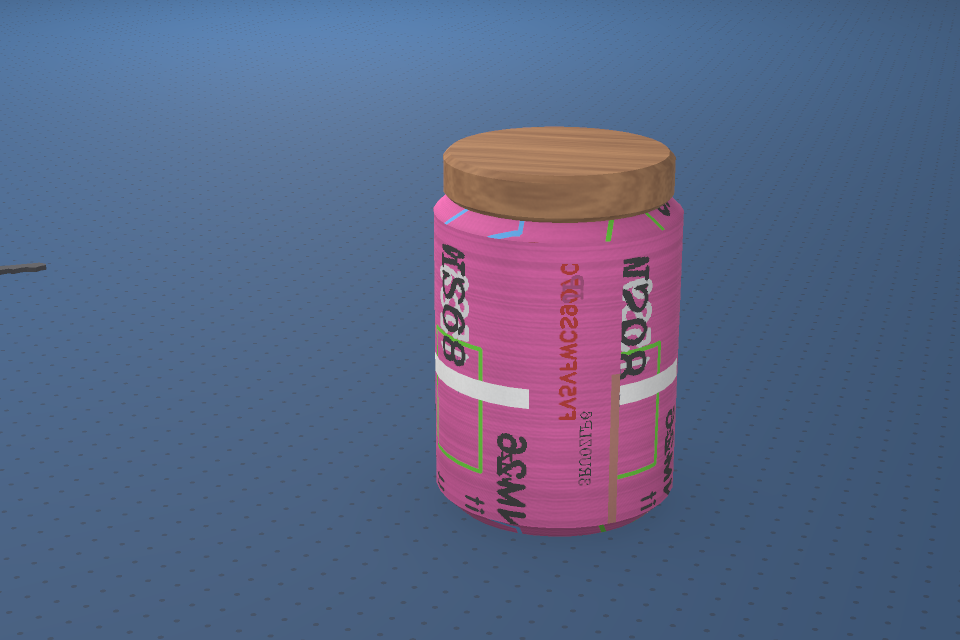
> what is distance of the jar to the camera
~0.509 meters.
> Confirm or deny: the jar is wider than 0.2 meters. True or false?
False.
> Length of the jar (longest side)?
~0.138 meters.
